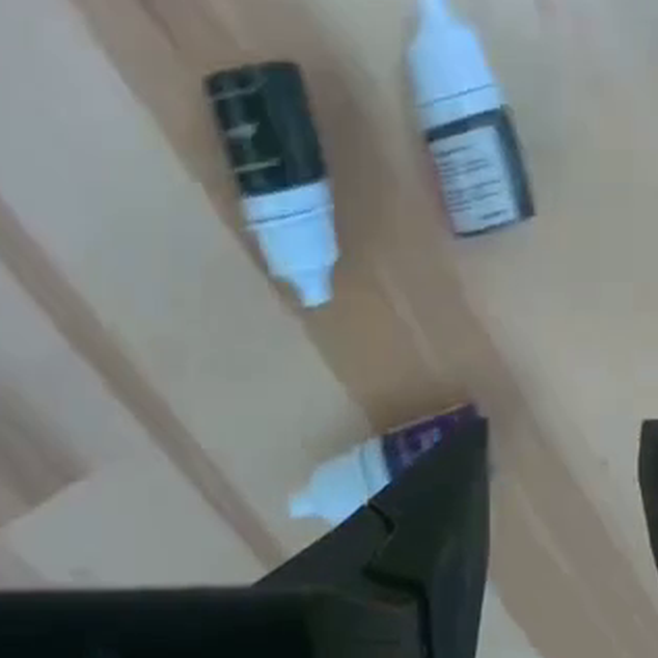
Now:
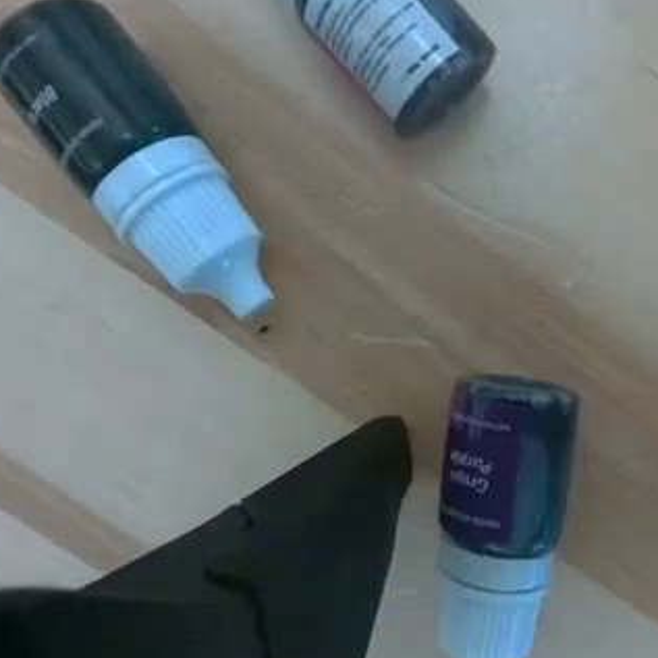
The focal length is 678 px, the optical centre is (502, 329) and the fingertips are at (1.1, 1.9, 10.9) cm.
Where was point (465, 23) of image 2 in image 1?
[526, 198]
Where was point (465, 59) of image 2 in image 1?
[517, 221]
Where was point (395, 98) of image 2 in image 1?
[466, 225]
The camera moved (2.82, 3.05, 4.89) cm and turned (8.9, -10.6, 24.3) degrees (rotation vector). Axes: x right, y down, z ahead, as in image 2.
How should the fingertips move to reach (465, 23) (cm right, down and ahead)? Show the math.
Match in image 1: (526, 198)
Lens distortion: small
With the camera's turn undone = (526, 198) rotated by (-8.9, 10.6, -24.3) degrees = (614, 276)
Disparity in y = 276 - 23 = 253 px
Pixels from centre = 276 - 329 = -53 px
Depth = (focal length * move down - pixels from centre * move ahead) / disparity = (678 * 3.05 - (-53) * 4.89) / 253 = (2067.9 - (-259.17)) / 253 = 2327.07 / 253 = 9.2 cm
Right of the camera = (x - centre x) * depth / focal length = (465 - 502) * 9.2 / 678 = -0.5 cm
Down from the camera = (y - centre y) * depth / focal length = (23 - 329) * 9.2 / 678 = -4.2 cm
Offset = (right, down, depth) - fingertips = (-0.5, -4.2, 9.2) - (1.1, 1.9, 10.9) = (-1.6, -6.1, -1.7) cm
Between the fingers? no
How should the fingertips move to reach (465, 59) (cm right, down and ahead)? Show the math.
Match in image 1: (517, 221)
Lens distortion: small
With the camera's turn undone = (517, 221) rotated by (-8.9, 10.6, -24.3) degrees = (616, 301)
Disparity in y = 301 - 59 = 242 px
Pixels from centre = 301 - 329 = -28 px
Depth = (focal length * move down - pixels from centre * move ahead) / disparity = (678 * 3.05 - (-28) * 4.89) / 242 = (2067.9 - (-136.92)) / 242 = 2204.82 / 242 = 9.1 cm
Right of the camera = (x - centre x) * depth / focal length = (465 - 502) * 9.1 / 678 = -0.5 cm
Down from the camera = (y - centre y) * depth / focal length = (59 - 329) * 9.1 / 678 = -3.6 cm
Offset = (right, down, depth) - fingertips = (-0.5, -3.6, 9.1) - (1.1, 1.9, 10.9) = (-1.6, -5.5, -1.8) cm
Between the fingers? no
